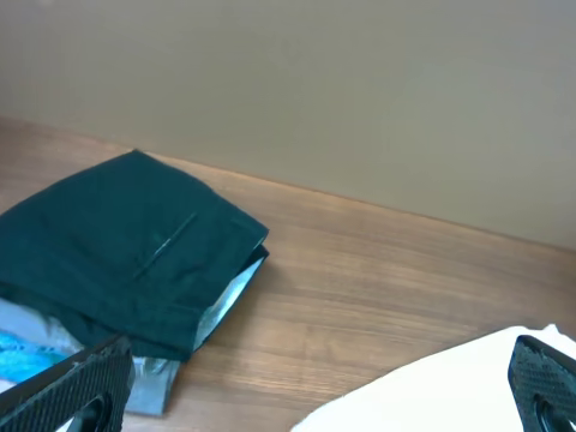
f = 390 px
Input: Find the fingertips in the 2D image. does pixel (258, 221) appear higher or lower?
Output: In the 2D image, pixel (258, 221) appears higher than the fingertips.
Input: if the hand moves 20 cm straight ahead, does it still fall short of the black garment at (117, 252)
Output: Yes
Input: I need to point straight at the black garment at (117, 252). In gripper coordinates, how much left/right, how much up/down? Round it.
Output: The sideways and vertical offset from the gripper's axis to the black garment at (117, 252) is 25 cm left and 17 cm down.
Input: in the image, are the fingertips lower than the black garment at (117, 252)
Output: Yes.
